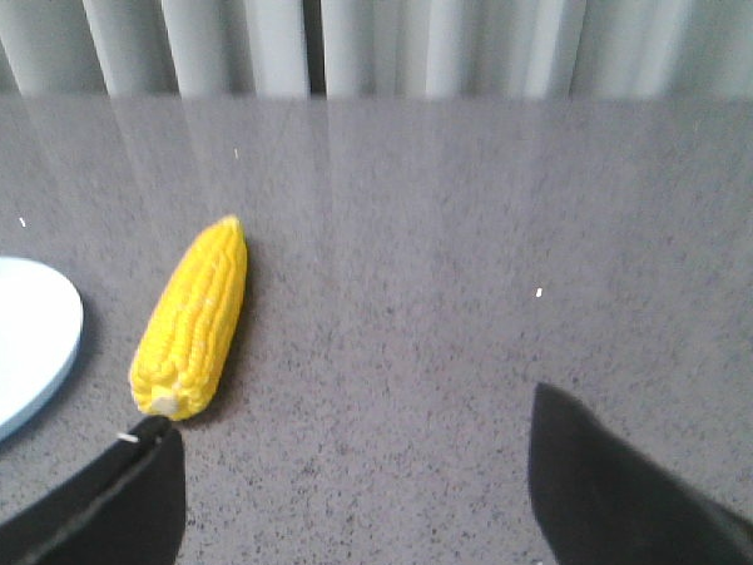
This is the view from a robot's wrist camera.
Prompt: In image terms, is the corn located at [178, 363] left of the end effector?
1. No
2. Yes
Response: 2.

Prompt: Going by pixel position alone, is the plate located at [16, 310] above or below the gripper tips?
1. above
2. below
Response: 1.

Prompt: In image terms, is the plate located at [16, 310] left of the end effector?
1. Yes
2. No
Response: 1.

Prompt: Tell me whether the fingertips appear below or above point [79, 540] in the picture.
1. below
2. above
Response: 2.

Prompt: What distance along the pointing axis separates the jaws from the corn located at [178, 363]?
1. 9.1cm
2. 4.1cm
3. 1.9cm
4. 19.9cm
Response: 4.

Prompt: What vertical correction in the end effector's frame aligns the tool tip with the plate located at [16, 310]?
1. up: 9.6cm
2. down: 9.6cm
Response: 2.

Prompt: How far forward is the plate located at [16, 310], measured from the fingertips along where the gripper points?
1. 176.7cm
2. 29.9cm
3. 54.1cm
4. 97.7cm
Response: 2.

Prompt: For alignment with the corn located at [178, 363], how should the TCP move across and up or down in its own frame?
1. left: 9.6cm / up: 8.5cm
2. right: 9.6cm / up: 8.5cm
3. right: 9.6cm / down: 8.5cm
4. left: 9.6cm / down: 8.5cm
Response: 4.

